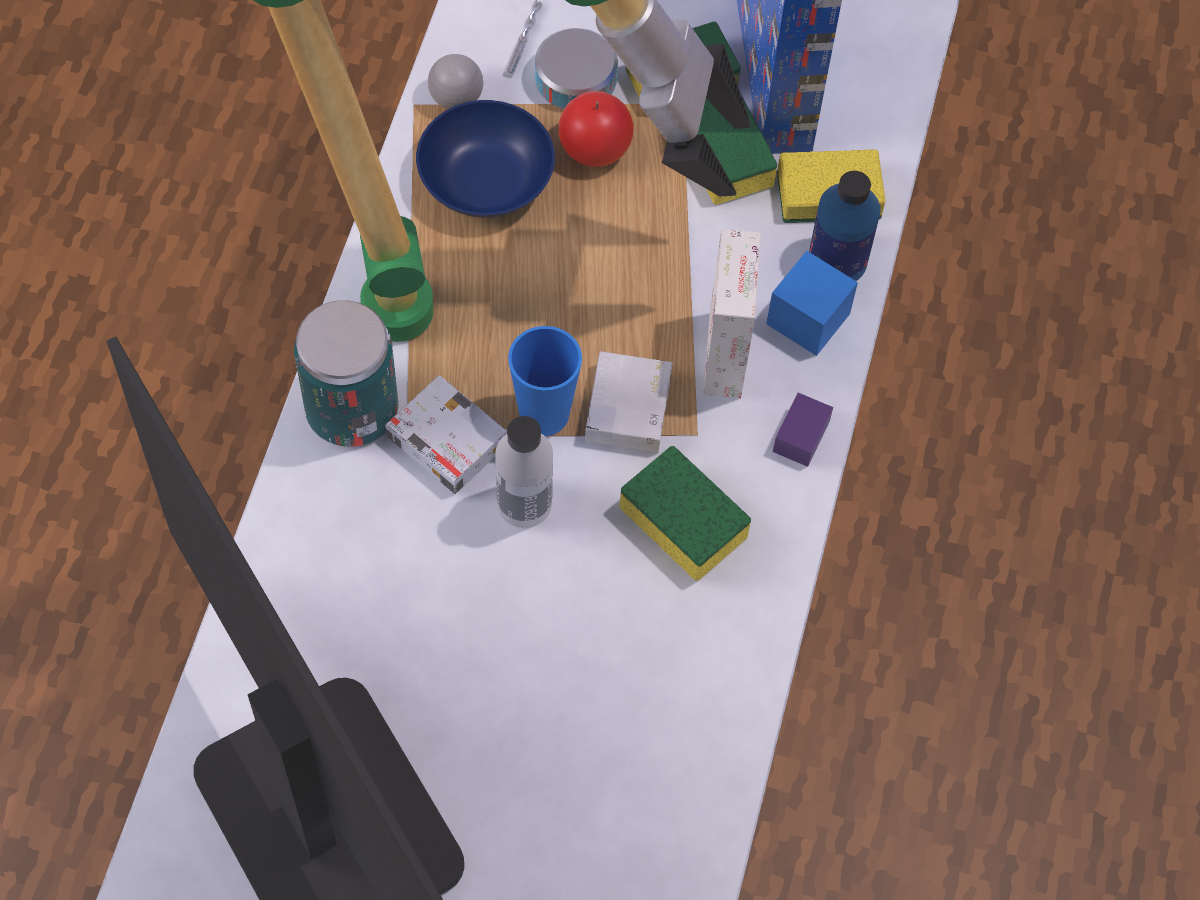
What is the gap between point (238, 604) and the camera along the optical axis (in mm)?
1746

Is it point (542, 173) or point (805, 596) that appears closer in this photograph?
point (805, 596)

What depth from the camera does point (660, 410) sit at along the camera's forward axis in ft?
7.015

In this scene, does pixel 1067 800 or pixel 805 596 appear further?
pixel 1067 800

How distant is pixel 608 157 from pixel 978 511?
0.847 m

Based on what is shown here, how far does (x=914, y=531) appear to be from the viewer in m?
2.841

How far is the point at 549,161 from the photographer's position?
225.8 centimetres

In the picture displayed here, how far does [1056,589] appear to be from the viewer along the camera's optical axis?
2810mm

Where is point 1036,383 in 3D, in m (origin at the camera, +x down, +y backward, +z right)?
(-0.086, -2.943, 0.567)

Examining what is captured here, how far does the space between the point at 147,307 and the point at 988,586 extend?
1140mm

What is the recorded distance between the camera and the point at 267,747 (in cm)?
179.9

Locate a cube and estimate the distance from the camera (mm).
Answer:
(811, 303), 2160 mm

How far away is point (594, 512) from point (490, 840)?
0.330 metres

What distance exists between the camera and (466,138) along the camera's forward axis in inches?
90.30

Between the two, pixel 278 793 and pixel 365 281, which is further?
pixel 365 281

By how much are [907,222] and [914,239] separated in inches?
1.10

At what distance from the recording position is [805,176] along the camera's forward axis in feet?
7.412

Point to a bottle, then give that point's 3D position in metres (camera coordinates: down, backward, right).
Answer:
(846, 224), at (-0.214, -2.151, 0.234)

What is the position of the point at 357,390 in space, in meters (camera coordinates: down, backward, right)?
(-0.054, -2.044, -0.219)
